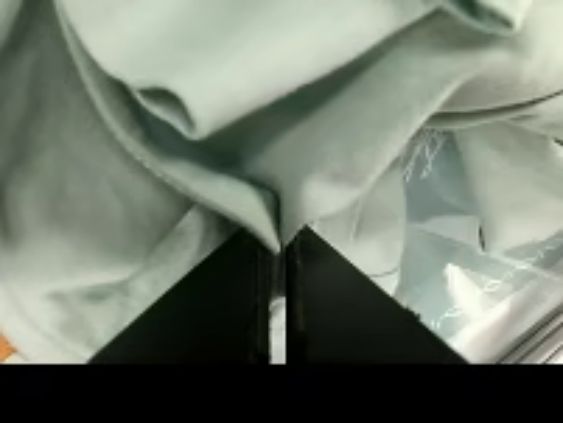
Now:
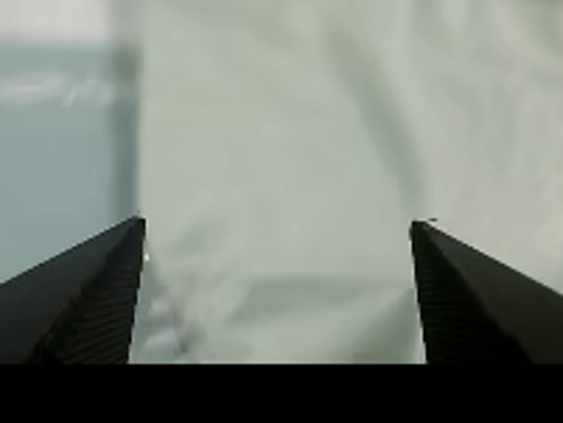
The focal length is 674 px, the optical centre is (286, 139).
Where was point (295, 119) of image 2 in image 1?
out of view
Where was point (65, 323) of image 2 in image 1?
on the gripper
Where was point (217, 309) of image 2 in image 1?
out of view
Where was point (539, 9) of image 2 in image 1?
out of view
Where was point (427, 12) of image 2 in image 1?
out of view
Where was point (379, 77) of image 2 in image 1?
out of view
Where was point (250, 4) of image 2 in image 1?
out of view
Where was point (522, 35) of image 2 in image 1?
out of view
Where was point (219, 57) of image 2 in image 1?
out of view
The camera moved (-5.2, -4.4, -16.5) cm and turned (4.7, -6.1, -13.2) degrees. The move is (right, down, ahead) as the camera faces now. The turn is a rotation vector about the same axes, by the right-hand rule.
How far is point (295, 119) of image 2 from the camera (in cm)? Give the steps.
Match in image 1: out of view, so can't triangulate
Depth ≈ 30.3 cm
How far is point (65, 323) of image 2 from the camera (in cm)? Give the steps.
Match in image 1: it moves with the camera, so can't triangulate
Depth ≈ 8.2 cm
